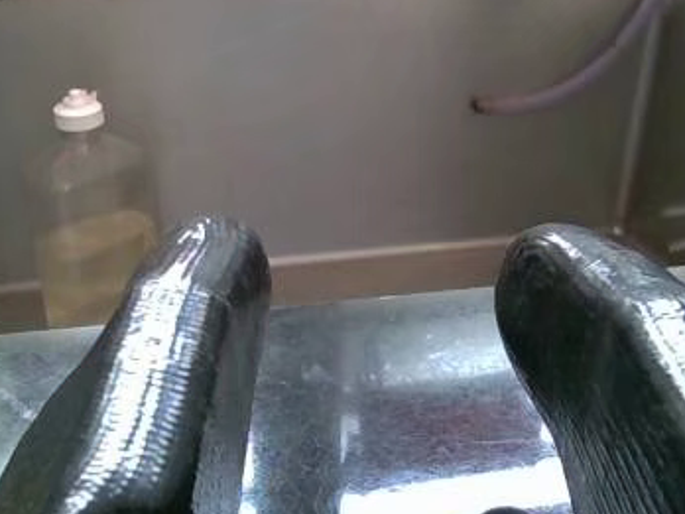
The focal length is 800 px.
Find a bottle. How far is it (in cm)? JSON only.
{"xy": [99, 231], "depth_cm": 50.3}
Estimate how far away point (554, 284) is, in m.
0.088
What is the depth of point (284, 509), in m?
0.105
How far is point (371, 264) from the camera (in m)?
0.620
